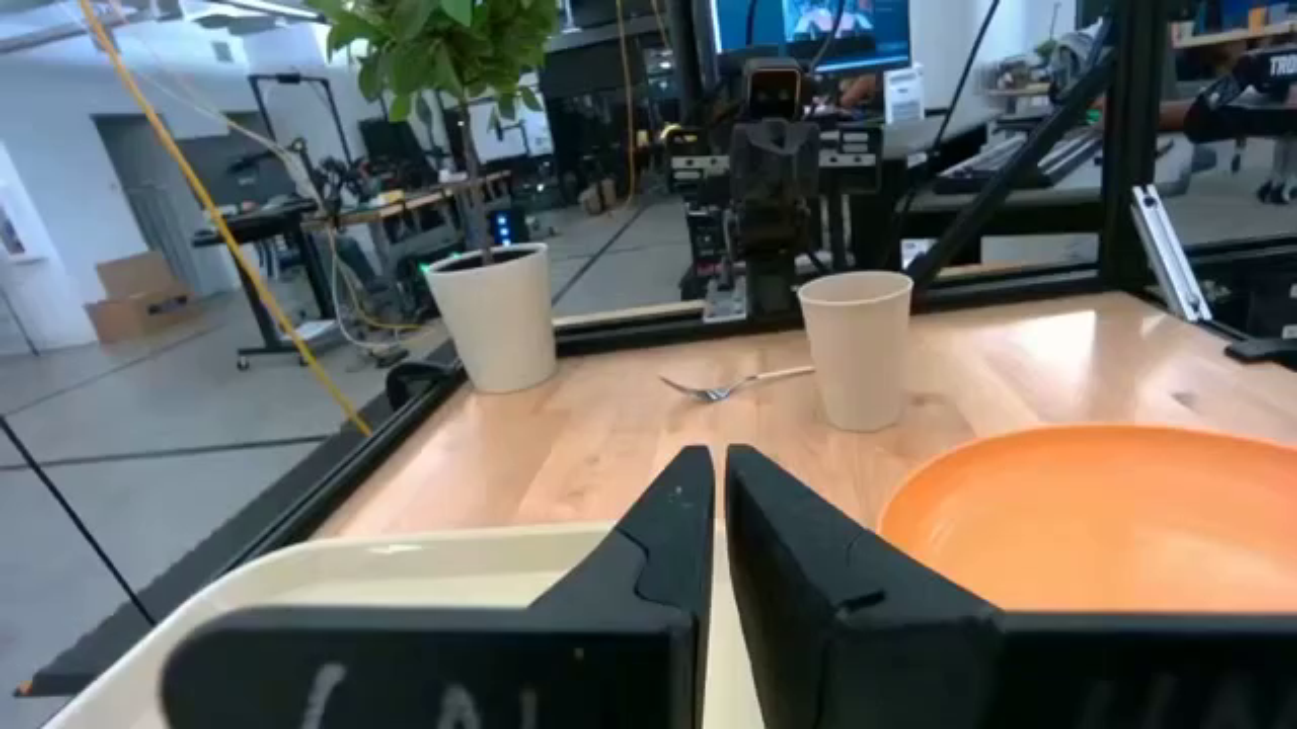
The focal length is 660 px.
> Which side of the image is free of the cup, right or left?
left
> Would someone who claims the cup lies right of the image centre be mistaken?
no
